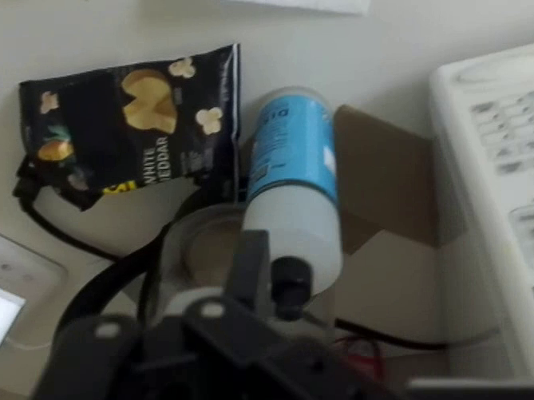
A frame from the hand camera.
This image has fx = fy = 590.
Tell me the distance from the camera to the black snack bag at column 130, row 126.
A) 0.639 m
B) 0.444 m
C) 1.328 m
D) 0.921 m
B
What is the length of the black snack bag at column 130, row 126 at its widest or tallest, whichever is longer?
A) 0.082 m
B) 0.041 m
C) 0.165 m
C
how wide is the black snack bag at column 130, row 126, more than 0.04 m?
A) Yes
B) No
A
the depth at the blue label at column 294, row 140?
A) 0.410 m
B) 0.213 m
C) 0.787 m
A
